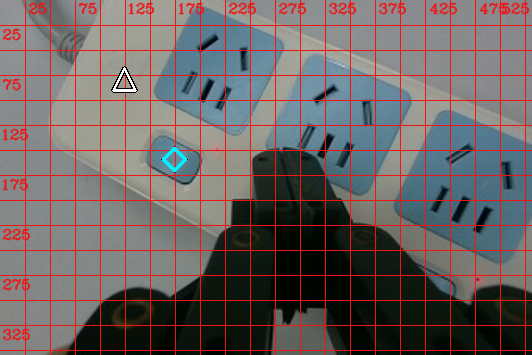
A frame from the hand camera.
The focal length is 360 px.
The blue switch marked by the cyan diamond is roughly 1 centimetre across.
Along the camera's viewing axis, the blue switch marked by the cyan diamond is 12 centimetres out.
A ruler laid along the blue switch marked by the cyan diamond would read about 2 centimetres.
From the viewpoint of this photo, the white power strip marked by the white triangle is 12 centimetres away.
